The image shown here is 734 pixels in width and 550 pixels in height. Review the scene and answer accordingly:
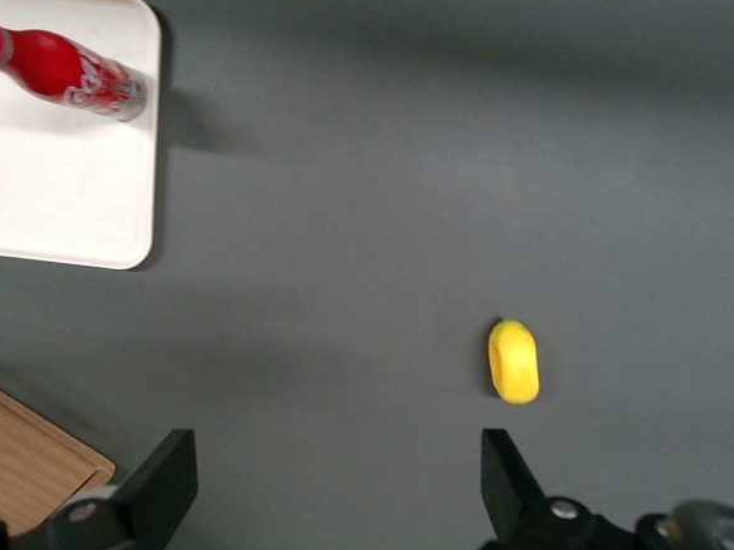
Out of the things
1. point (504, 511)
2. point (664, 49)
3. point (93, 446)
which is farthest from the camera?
point (93, 446)

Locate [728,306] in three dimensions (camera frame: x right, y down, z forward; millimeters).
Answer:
(378, 33, 505)

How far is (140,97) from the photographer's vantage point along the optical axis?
0.466 m

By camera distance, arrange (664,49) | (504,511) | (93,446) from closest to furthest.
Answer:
(504,511) → (664,49) → (93,446)

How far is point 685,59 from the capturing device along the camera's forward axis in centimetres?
46.5

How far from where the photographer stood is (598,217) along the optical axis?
1.610ft

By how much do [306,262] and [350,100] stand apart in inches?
6.59

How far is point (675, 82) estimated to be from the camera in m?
0.469

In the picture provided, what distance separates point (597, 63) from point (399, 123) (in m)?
0.199

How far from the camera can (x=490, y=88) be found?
1.544ft

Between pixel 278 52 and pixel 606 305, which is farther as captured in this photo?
pixel 606 305

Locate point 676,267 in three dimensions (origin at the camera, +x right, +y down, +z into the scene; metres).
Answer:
(0.319, -0.008, 0.499)

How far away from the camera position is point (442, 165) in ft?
1.585

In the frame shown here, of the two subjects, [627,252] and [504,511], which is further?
[627,252]

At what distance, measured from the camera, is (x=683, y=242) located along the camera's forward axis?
0.494 metres

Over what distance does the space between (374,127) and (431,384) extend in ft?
0.897

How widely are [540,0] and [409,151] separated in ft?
0.613

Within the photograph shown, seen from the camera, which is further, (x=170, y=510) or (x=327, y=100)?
(x=327, y=100)

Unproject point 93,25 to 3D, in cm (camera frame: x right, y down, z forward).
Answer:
(-26.6, -24.3, 46.4)

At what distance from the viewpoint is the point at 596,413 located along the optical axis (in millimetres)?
525

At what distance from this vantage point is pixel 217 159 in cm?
48.4

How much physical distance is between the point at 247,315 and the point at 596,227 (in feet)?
1.215

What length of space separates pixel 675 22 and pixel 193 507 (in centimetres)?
71.2
